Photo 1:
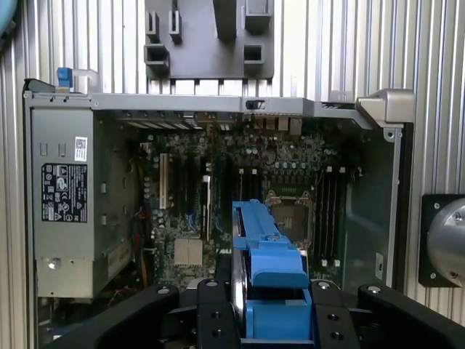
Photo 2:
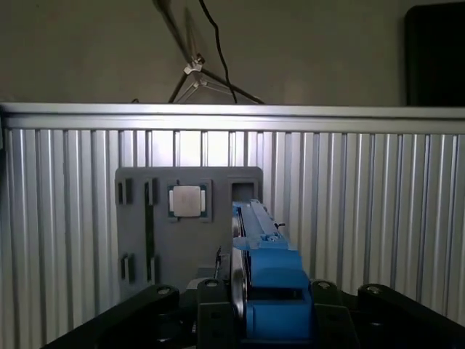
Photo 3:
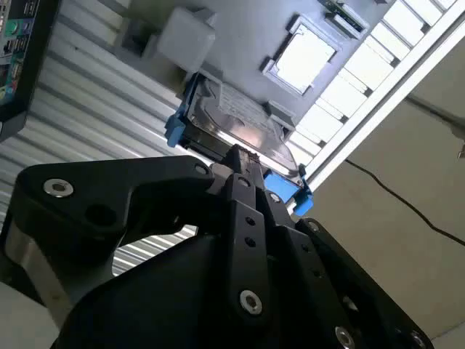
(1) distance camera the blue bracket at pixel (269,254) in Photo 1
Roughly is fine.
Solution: 11 centimeters
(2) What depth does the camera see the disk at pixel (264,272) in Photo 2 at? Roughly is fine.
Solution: 11 centimeters
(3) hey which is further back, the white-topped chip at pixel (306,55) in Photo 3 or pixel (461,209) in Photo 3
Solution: pixel (461,209) in Photo 3
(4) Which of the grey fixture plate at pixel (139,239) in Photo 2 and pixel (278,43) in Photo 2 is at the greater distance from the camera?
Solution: pixel (278,43) in Photo 2
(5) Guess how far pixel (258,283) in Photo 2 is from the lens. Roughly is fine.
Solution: 11 centimeters
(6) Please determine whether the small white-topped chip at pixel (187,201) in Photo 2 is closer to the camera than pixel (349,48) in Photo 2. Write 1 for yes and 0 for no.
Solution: 1
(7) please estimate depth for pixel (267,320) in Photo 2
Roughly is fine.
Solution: 10 centimeters
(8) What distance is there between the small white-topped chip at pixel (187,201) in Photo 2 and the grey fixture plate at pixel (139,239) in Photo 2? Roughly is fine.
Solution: 9 centimeters
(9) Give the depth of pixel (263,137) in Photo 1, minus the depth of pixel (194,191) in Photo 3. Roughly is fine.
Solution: 34 centimeters
